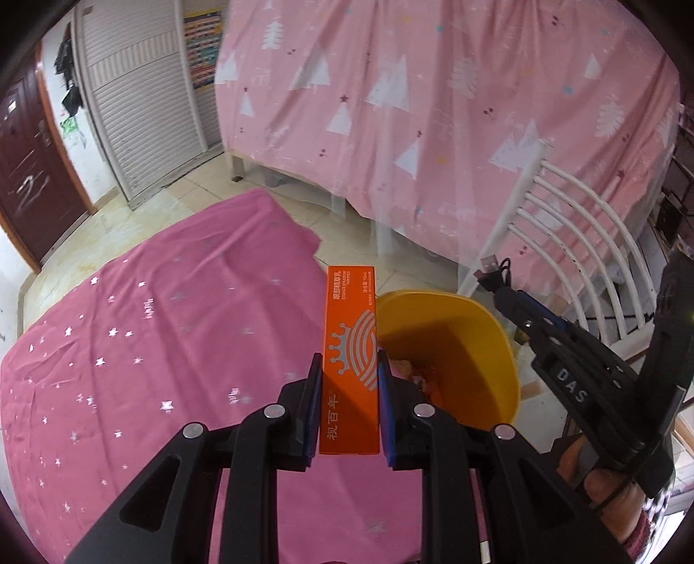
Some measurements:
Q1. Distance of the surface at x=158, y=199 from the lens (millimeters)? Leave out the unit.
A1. 1514

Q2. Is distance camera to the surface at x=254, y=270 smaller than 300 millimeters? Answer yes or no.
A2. Yes.

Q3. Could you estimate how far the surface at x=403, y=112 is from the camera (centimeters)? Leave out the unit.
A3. 75.3

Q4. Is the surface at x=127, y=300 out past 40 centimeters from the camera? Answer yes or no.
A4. No.

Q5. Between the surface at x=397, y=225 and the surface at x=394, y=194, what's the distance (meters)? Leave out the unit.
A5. 0.127

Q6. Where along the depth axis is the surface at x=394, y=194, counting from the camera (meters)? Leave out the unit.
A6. 0.942

